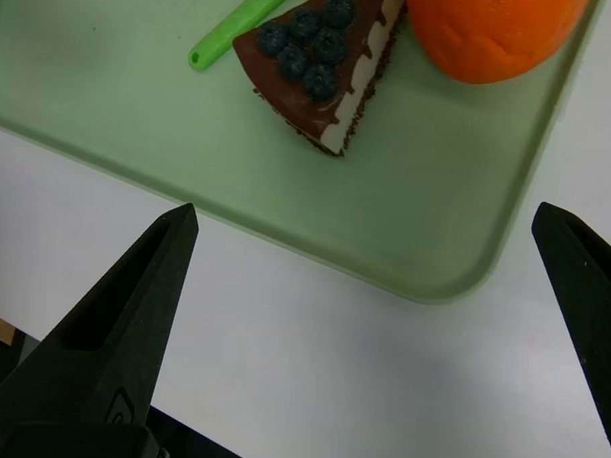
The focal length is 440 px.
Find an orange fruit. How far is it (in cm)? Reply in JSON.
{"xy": [488, 32], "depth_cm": 16.5}
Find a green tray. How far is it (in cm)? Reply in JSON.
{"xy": [395, 212], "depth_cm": 24.1}
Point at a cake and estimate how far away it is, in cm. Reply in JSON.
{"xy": [314, 53], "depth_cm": 20.2}
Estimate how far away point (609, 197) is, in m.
0.21
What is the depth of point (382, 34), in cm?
21.4
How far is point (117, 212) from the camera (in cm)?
29.6
